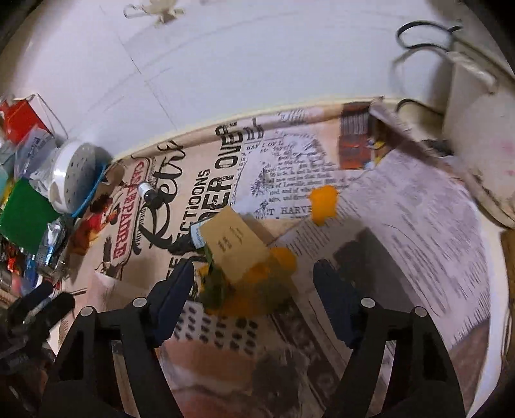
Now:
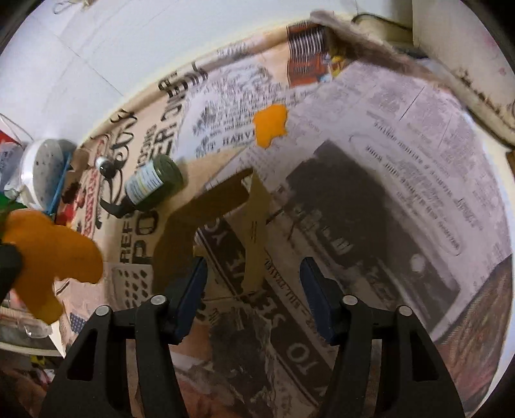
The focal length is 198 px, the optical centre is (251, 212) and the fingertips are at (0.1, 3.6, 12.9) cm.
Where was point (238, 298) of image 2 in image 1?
[286, 341]
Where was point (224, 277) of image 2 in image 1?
[276, 324]
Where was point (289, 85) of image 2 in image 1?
[339, 167]
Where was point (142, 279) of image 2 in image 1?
[190, 315]
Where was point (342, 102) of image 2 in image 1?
[380, 192]
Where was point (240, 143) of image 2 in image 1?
[297, 216]
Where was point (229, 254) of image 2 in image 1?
[282, 308]
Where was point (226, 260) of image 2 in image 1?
[280, 312]
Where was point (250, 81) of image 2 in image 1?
[306, 153]
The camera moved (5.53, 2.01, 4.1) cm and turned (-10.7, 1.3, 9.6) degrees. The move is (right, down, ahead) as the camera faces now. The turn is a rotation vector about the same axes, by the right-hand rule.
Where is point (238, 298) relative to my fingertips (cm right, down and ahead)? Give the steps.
Match in image 1: (286, 341)
Lens distortion: too large to triangulate
Depth by eye ≈ 13.6 cm
Right of the camera ≈ -1.0 cm
Down from the camera ≈ 6.3 cm
Offset = (right, down, depth) - fingertips = (-1.0, 6.3, 13.6) - (0.1, 3.6, 12.9) = (-1.1, 2.7, 0.7) cm
Between the fingers? no
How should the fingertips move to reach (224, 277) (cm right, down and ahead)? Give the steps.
Match in image 1: (276, 324)
Lens distortion: too large to triangulate
Depth by eye ≈ 14.5 cm
Right of the camera ≈ -2.1 cm
Down from the camera ≈ 4.9 cm
Offset = (right, down, depth) - fingertips = (-2.1, 4.9, 14.5) - (0.1, 3.6, 12.9) = (-2.2, 1.3, 1.6) cm
Between the fingers? maybe
